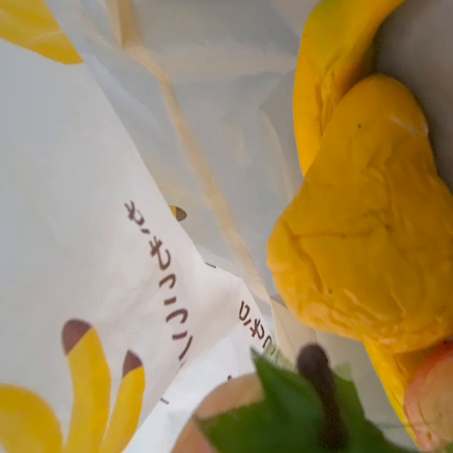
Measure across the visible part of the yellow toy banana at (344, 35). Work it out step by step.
Actual size ≈ 2.1 cm
Edges: (311, 14), (371, 53)
Apparent size = √((371 - 311)² + (53 - 14)²) = 72 px
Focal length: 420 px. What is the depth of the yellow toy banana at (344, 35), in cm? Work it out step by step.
Depth = focal length × actual size / apparent size = 420 × 2.1 / 72 = 12.2 cm
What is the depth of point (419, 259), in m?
0.116
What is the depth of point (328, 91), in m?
0.137
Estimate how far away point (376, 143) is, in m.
0.126
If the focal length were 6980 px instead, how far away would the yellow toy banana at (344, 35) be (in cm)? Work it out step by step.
Depth = focal length × actual size / apparent size = 6980 × 2.1 / 72 = 203.6 cm
